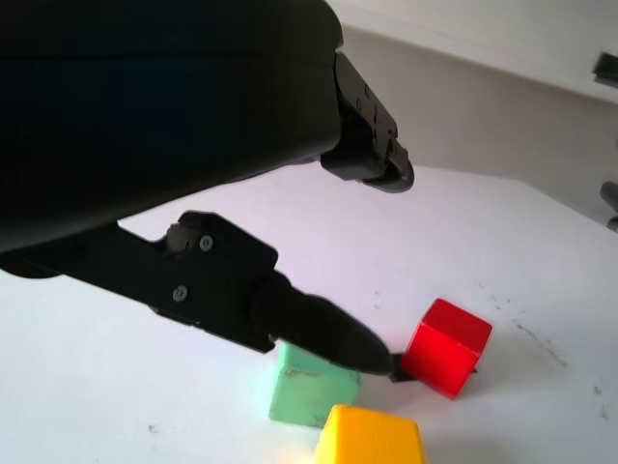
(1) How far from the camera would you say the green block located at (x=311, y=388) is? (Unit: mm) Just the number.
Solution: 241
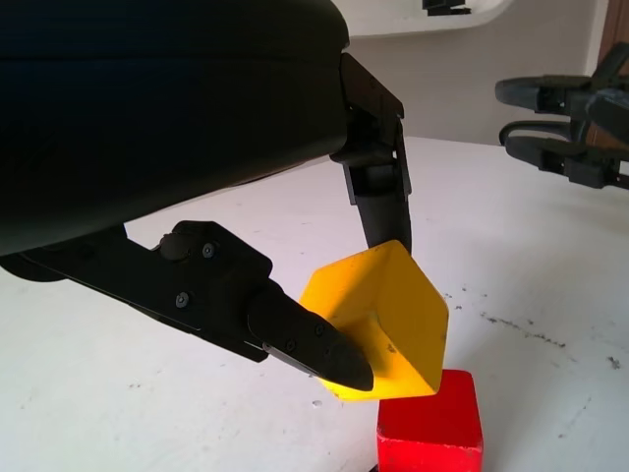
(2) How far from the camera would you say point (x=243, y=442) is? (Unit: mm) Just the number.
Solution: 252
